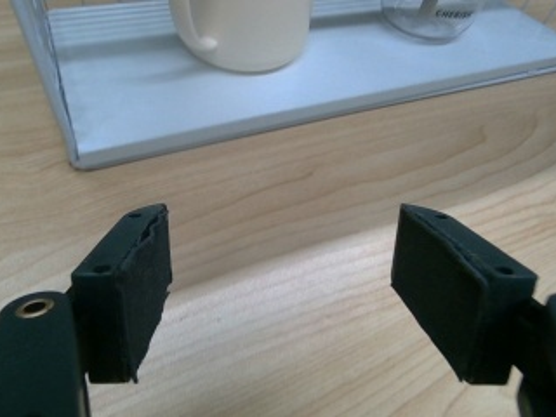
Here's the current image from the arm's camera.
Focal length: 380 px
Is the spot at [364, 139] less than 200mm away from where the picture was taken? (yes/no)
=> No.
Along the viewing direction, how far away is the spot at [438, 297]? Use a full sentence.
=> Along the camera's viewing axis, the spot at [438, 297] is 85mm out.
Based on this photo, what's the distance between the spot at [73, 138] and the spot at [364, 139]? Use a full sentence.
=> As the crow flies, the spot at [73, 138] to the spot at [364, 139] is 166mm.
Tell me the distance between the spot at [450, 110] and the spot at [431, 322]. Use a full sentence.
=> The vector from the spot at [450, 110] to the spot at [431, 322] has a length of 227mm.
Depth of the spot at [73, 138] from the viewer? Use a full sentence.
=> The camera sees the spot at [73, 138] at a depth of 176mm.
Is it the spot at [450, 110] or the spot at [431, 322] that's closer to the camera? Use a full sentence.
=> Of the spot at [450, 110] and the spot at [431, 322], the lower depth value goes to the spot at [431, 322].
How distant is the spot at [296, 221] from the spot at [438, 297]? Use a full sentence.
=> The Euclidean distance from the spot at [438, 297] to the spot at [296, 221] measures 112mm.
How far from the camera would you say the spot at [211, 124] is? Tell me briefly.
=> From the lens, the spot at [211, 124] is about 206mm away.
